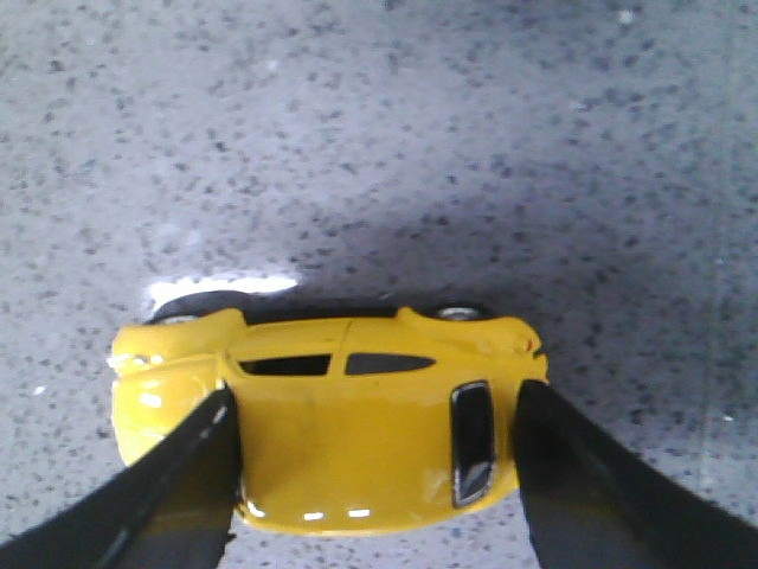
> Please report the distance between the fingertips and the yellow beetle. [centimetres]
0.5 cm
